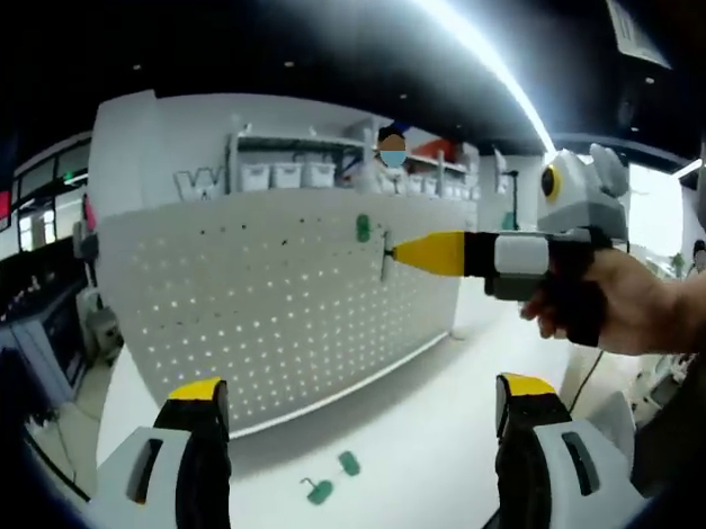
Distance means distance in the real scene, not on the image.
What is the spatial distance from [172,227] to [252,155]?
2616 millimetres

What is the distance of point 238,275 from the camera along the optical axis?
0.885ft

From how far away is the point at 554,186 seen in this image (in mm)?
118

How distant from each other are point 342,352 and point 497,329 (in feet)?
1.690

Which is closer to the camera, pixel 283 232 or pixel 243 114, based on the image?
pixel 283 232

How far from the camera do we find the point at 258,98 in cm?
225.5

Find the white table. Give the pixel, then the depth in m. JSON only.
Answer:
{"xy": [446, 431], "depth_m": 0.311}

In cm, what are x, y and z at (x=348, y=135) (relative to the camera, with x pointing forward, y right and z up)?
(301.2, -7.2, 180.7)

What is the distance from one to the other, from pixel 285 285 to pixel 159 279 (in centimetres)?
16.8

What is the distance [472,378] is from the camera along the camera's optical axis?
17.13 inches

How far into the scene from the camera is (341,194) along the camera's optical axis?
13.22 inches

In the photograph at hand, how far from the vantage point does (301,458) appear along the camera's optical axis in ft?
0.895

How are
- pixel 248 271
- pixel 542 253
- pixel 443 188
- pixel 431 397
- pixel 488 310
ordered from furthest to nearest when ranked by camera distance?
pixel 443 188 → pixel 488 310 → pixel 431 397 → pixel 248 271 → pixel 542 253

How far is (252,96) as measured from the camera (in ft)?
7.235

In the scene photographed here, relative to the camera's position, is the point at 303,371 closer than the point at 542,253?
No

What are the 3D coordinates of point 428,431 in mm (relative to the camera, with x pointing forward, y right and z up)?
(318, 126, -283)

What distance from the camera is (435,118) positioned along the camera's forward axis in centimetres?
335.0

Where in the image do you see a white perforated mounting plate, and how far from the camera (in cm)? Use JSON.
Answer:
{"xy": [255, 308], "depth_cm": 29.1}

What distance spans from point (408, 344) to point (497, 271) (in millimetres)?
441
